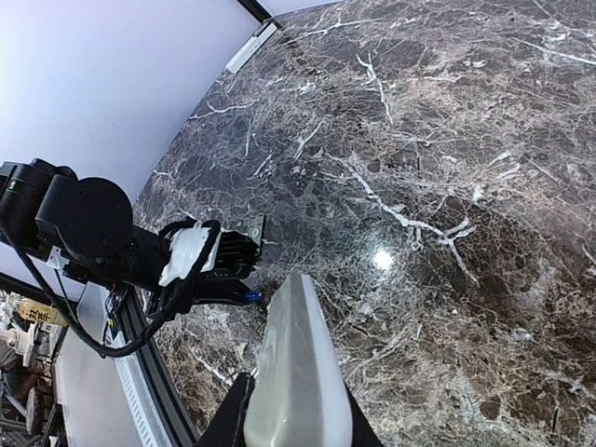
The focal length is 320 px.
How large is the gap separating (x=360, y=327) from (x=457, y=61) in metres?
0.308

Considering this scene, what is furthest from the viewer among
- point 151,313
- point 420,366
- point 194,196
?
point 194,196

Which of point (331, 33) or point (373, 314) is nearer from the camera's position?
point (373, 314)

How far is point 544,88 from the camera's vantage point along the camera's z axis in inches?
8.67

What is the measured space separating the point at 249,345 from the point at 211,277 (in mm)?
116

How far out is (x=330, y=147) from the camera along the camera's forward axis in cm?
37.5

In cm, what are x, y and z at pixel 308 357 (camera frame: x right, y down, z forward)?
(0.5, 3.1, 7.1)

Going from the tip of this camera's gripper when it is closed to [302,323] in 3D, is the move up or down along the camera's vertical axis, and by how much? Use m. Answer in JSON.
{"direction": "up", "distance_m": 0.023}

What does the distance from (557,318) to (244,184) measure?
408 mm

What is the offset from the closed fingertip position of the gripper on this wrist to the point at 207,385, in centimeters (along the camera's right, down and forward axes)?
(-9.8, 14.0, 24.7)

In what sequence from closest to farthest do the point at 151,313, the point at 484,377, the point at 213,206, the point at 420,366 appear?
the point at 484,377 < the point at 420,366 < the point at 151,313 < the point at 213,206

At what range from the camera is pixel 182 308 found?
0.893 feet

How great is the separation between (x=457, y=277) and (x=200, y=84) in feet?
2.584

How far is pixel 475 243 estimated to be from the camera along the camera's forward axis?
223mm

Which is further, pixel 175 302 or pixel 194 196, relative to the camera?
pixel 194 196

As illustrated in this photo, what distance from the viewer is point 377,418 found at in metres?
0.213

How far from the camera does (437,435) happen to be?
0.587 feet

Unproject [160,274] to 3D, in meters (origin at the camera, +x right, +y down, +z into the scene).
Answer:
(-0.120, 0.047, 0.280)

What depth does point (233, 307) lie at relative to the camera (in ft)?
1.204

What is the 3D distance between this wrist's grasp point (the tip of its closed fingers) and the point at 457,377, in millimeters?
166

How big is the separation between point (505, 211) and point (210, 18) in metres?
0.840

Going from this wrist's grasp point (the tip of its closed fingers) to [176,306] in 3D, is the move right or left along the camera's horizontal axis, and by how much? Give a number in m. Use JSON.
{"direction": "left", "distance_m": 0.099}

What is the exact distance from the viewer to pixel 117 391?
1.517 ft

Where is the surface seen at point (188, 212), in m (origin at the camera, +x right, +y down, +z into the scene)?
(-0.174, -0.020, 0.535)

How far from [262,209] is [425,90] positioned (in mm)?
246

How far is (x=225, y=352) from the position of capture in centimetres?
34.4

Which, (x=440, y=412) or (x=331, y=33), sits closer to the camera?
(x=440, y=412)
